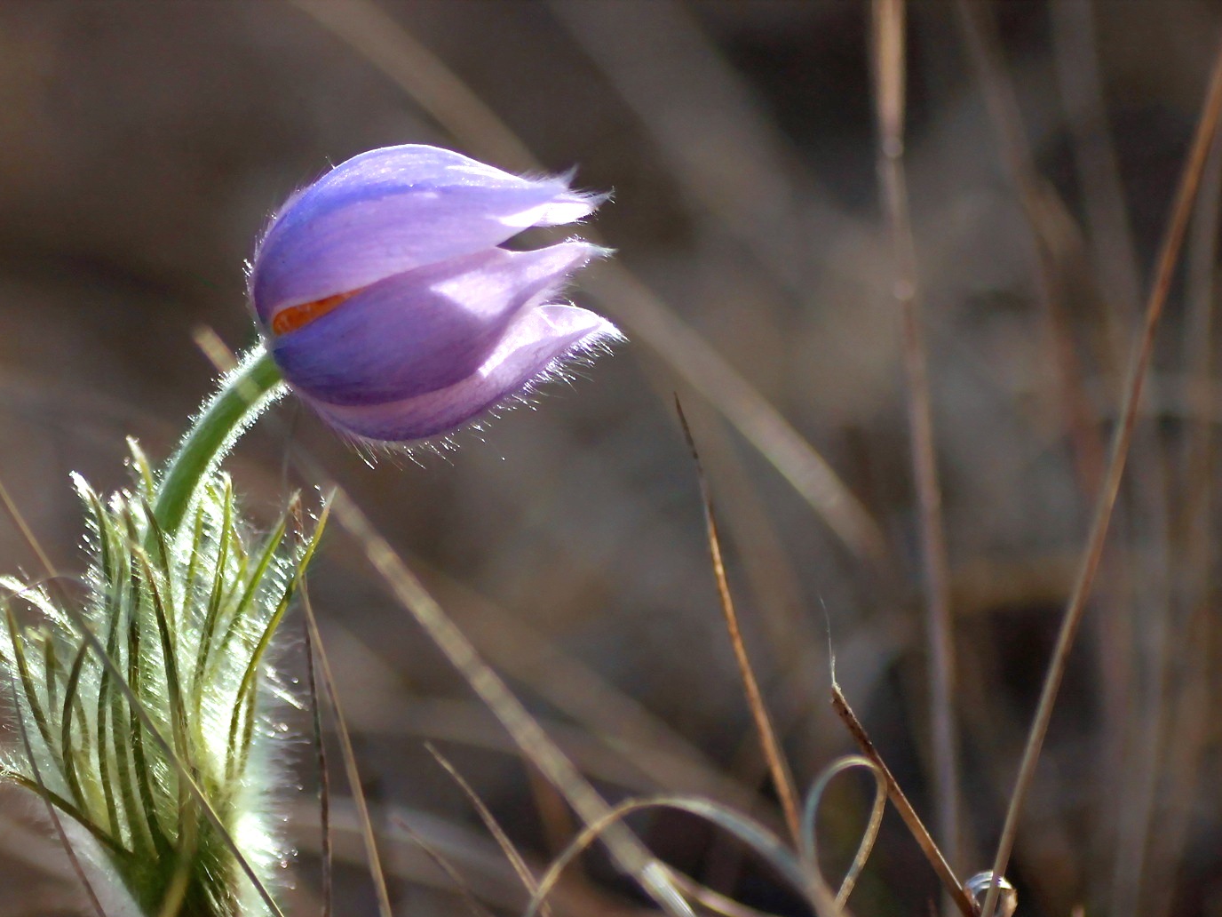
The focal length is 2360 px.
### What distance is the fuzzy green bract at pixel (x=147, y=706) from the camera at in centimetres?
22.3

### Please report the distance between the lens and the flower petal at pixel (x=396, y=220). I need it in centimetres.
21.1

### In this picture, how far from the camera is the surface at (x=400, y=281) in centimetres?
21.3

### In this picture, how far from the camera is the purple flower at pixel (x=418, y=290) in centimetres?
21.2

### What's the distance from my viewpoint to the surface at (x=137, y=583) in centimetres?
21.7

